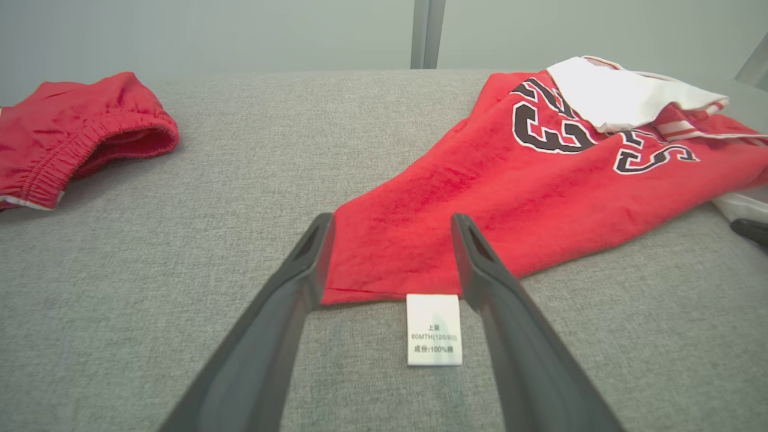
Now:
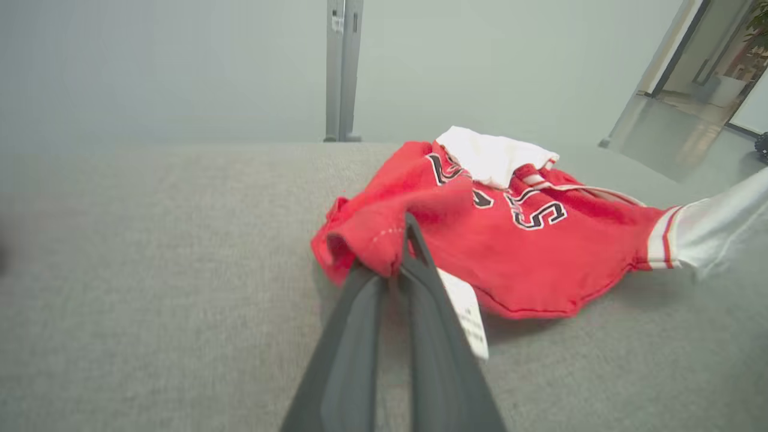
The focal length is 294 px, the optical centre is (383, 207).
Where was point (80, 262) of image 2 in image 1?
[258, 171]
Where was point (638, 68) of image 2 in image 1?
out of view
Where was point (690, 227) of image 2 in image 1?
out of view
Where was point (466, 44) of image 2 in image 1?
out of view
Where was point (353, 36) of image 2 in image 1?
out of view
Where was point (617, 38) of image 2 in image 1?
out of view
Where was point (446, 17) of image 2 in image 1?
out of view
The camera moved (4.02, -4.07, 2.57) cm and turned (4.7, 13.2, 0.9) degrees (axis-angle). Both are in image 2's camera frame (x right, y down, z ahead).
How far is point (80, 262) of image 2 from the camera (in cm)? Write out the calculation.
In image 1: (258, 171)
Lens distortion: too large to triangulate
Estimated depth ≈ 16.5 cm
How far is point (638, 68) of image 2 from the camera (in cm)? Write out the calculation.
In image 1: out of view, so can't triangulate
Estimated depth ≈ 92.6 cm
